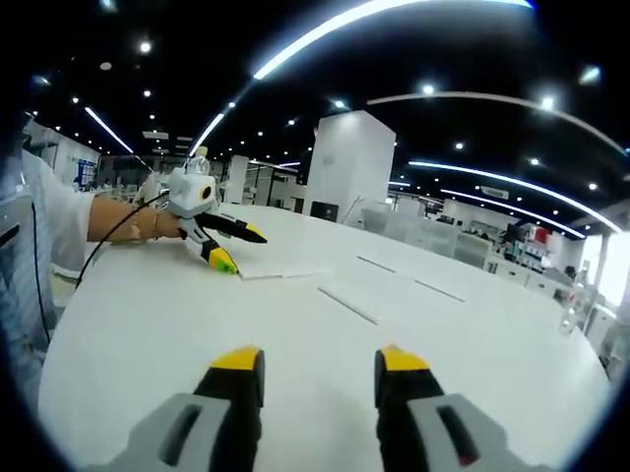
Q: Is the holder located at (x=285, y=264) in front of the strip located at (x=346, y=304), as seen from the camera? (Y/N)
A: N
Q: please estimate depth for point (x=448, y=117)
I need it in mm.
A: The camera is 2282 mm from point (x=448, y=117).
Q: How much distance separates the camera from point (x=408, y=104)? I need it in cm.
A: 238.2 cm from the camera.
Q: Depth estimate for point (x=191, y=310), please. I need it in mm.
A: Roughly 177 mm.
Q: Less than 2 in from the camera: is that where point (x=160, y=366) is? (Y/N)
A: N
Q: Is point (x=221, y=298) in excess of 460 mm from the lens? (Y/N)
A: N
